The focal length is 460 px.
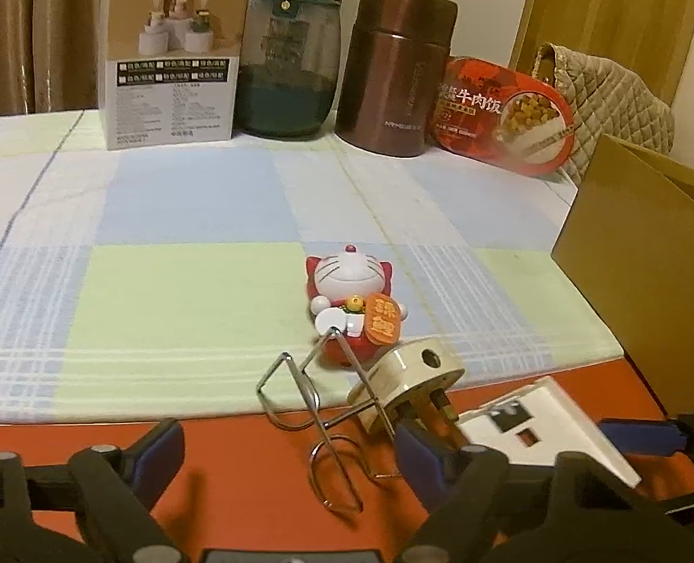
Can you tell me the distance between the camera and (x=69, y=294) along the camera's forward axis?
9.30 inches

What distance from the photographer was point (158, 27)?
34.3 centimetres

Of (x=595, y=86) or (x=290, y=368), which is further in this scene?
(x=595, y=86)

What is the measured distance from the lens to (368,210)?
0.39 meters

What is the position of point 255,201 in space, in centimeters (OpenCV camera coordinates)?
(-7.2, -6.5, 36.1)

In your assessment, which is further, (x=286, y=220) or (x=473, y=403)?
(x=286, y=220)

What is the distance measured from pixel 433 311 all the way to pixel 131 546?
10.12 inches

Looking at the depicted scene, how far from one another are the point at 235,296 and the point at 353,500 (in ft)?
0.46

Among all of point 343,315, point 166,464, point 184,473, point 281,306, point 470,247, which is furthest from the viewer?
point 470,247

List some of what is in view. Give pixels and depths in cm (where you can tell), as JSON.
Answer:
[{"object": "beige plug", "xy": [406, 380], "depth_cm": 18.4}, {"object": "red-and-white cat figurine", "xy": [350, 306], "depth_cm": 23.1}, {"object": "checked cloth", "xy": [156, 232], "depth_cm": 30.1}, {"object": "wire clip", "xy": [323, 423]}, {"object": "table", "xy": [242, 478], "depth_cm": 17.8}]

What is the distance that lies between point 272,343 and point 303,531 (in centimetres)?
10.6

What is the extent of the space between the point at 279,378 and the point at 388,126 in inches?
13.75

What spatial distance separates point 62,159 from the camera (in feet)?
1.19

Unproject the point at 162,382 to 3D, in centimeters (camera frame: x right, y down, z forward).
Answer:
(-8.8, 4.8, 20.6)

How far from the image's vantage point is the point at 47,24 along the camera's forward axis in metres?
0.87

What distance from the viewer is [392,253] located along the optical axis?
0.34 meters

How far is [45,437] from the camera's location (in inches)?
6.50

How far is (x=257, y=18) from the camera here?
1.299ft
